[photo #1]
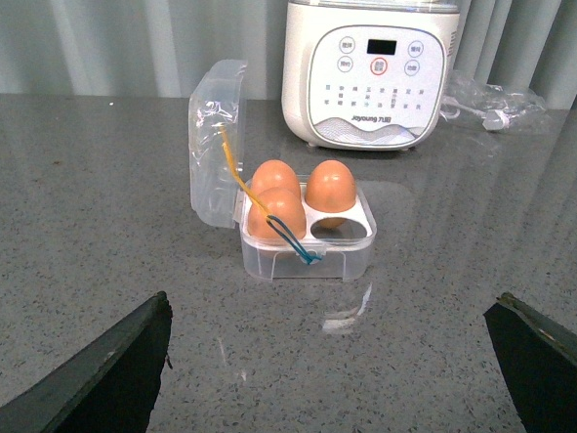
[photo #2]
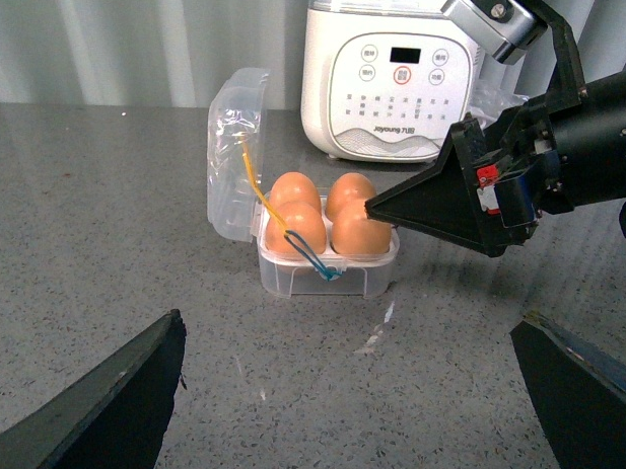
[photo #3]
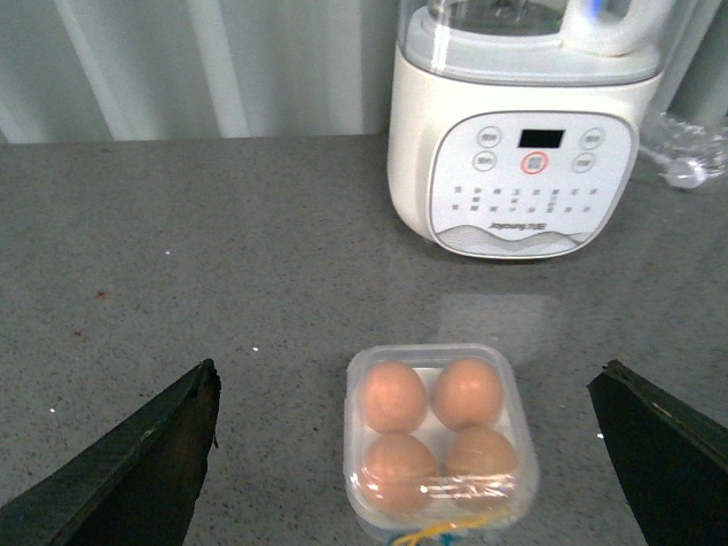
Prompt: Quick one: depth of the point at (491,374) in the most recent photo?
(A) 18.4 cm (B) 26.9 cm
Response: B

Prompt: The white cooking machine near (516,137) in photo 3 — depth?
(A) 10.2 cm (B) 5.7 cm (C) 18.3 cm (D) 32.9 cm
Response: D

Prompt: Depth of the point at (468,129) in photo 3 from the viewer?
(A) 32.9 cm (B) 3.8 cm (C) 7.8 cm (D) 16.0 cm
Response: A

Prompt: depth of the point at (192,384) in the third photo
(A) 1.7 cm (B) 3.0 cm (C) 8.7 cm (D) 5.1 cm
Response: C

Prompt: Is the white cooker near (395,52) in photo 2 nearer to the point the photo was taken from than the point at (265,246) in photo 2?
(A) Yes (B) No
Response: B

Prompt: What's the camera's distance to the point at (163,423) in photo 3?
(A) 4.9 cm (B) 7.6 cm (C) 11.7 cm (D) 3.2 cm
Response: B

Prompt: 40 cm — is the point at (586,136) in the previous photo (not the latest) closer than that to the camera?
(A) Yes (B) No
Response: A

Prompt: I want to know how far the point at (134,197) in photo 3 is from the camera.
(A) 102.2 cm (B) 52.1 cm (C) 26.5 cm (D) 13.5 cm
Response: B

